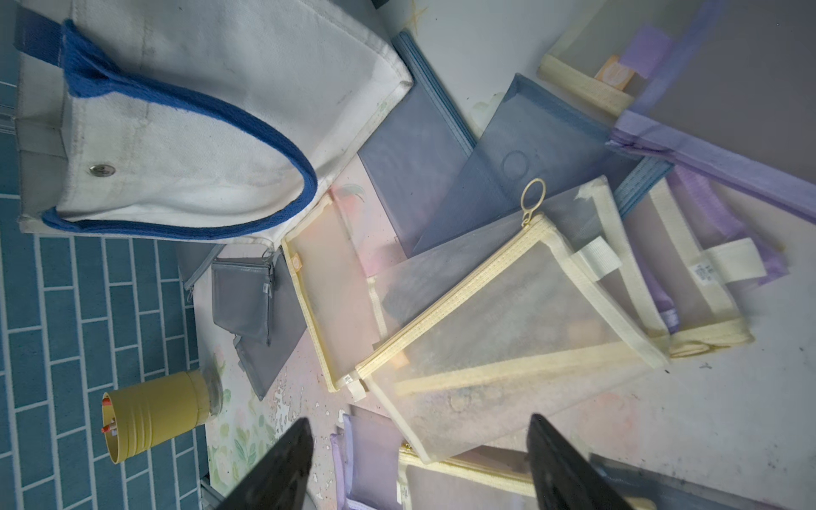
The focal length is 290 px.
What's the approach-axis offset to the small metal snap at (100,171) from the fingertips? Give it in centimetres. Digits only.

13.3

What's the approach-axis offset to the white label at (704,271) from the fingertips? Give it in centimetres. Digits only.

10.2

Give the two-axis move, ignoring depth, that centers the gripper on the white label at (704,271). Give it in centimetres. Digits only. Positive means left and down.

-18.7, -0.1

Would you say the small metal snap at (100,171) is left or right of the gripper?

left

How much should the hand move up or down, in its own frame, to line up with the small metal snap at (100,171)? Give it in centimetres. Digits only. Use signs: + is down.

-5.4

